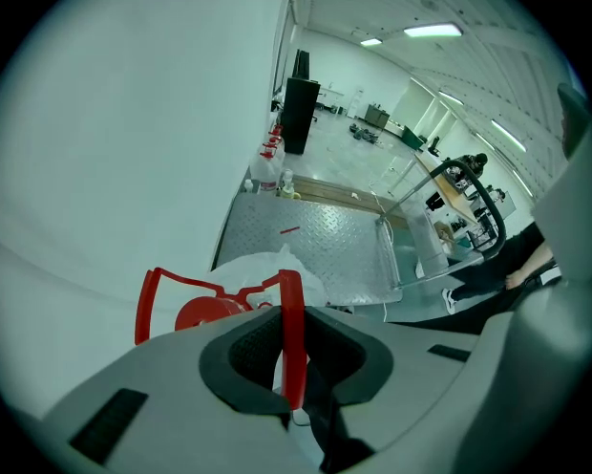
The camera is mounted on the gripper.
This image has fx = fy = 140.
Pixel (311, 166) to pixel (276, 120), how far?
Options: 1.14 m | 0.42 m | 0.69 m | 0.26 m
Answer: 1.14 m
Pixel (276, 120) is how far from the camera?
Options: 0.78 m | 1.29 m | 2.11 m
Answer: 2.11 m
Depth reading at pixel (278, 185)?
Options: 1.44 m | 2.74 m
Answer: 1.44 m
